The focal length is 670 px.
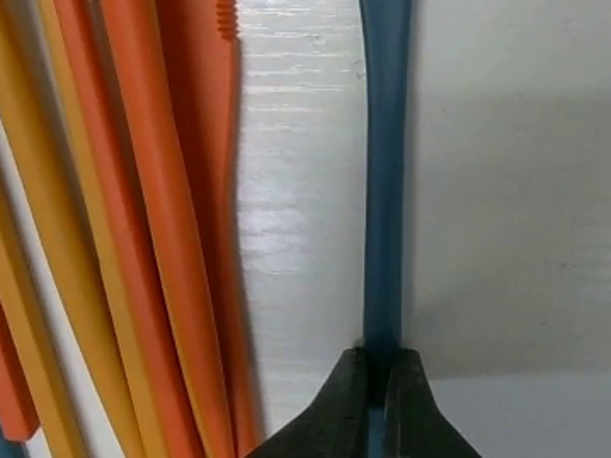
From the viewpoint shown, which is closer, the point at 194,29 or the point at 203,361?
the point at 194,29

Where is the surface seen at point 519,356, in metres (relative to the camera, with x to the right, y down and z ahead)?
(0.047, 0.028, 0.140)

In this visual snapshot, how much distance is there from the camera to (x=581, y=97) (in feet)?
0.378

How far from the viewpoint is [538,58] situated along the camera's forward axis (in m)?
0.114

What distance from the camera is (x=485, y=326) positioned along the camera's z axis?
0.138m

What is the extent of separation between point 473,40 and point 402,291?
0.052 metres

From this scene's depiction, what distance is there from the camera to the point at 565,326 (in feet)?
0.442

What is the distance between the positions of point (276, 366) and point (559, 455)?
0.231 ft

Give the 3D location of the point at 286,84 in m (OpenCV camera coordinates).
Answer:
(-0.003, -0.026, 0.124)

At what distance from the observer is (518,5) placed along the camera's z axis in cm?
11.1

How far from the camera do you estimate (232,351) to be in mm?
146

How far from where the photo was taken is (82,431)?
0.553ft

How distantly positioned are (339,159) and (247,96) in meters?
0.020

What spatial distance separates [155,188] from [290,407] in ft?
0.203

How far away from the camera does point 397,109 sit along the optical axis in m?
0.122

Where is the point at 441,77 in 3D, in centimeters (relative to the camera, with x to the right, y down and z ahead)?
(2.4, -2.7, 11.9)

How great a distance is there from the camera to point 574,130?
0.118 m

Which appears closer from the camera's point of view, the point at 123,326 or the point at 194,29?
the point at 194,29

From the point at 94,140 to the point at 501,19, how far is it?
7.5 cm

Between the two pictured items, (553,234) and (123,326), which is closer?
(553,234)

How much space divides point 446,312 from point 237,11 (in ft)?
0.232
